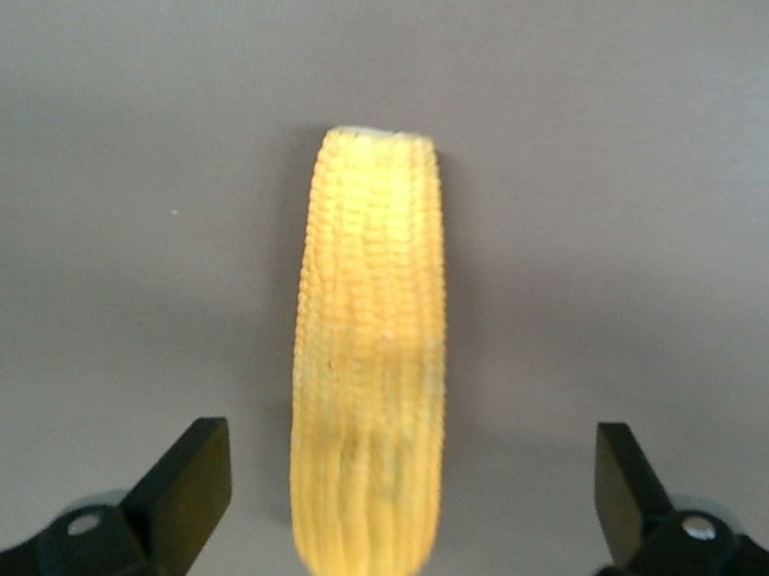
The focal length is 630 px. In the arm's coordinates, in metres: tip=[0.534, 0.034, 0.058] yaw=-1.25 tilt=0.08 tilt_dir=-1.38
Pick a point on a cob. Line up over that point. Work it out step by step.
Cob: at (369, 369)
Going straight down, the gripper lands at: (416, 393)
Error right in the image ≈ -0.014 m
Error up in the image ≈ 0.009 m
Image right, in the arm's axes = (cos(yaw), sin(yaw)) = (cos(-1.25), sin(-1.25)) = (0.315, -0.949)
Image up, in the arm's axes = (-sin(yaw), cos(yaw)) = (0.949, 0.315)
Move = error right × image right + error up × image up = -0.014 × (0.315, -0.949) + 0.009 × (0.949, 0.315) = (0.004, 0.016) m
New position = tip + move = (0.534, 0.034) + (0.004, 0.016) = (0.538, 0.050) m
Length of the move = √(0.004² + 0.016²) = 0.016 m
Lined up already (within 0.02 m)? 0.016 < 0.02, so yes
